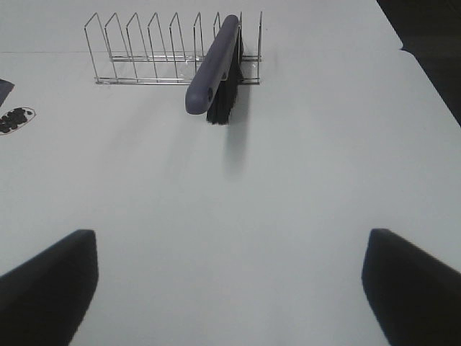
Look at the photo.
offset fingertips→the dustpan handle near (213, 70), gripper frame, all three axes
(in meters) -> left 0.014 m; up 0.018 m; forward 0.358 m
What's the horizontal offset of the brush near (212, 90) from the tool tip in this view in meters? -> left 0.015 m
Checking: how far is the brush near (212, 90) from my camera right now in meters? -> 0.422 m
